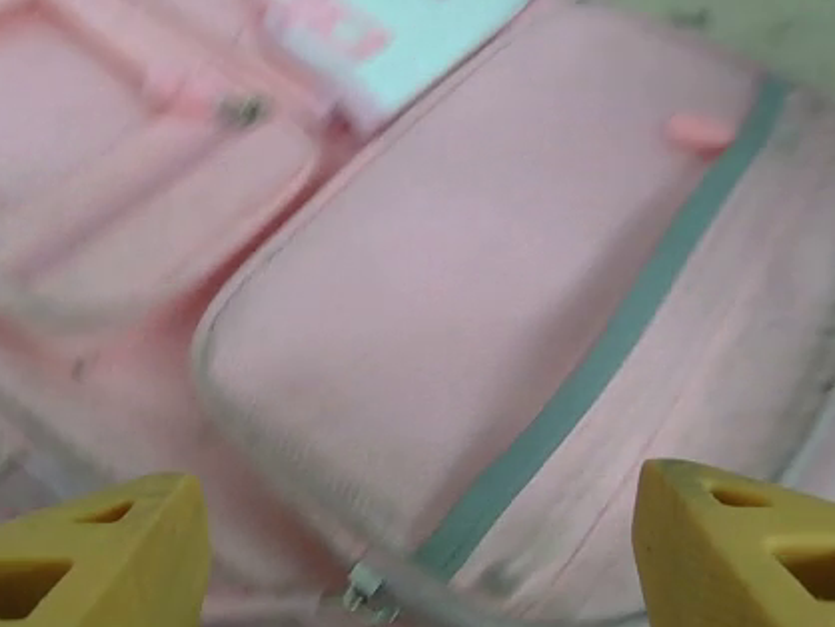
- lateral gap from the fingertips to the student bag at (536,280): Right 4 cm.
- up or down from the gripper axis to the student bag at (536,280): Down.
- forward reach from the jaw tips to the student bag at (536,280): 13 cm.
